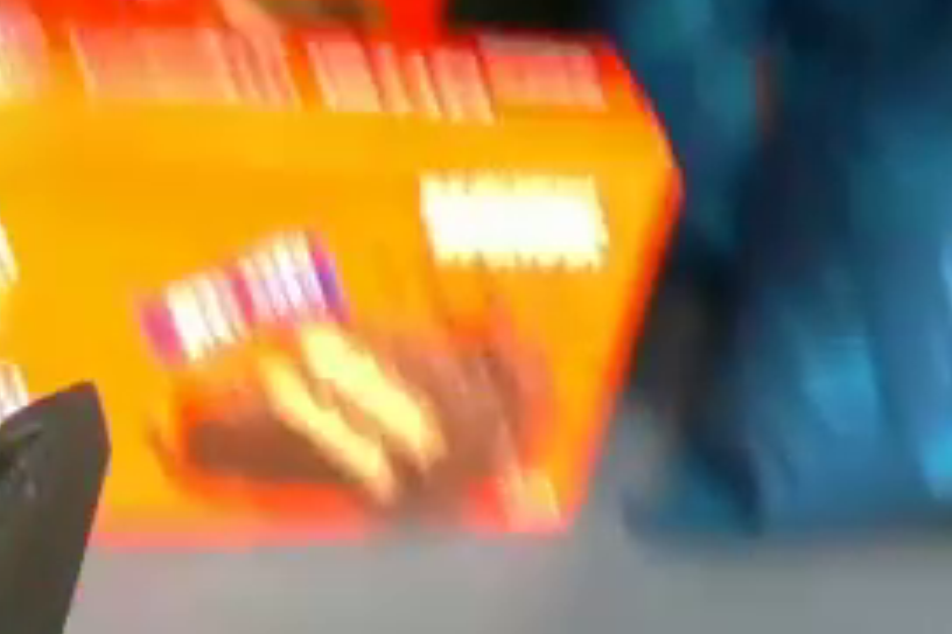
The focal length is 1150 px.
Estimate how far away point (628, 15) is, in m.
0.336
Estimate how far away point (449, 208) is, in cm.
22.4
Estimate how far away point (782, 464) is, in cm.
27.1
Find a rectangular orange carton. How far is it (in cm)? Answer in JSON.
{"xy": [309, 232], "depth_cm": 22.3}
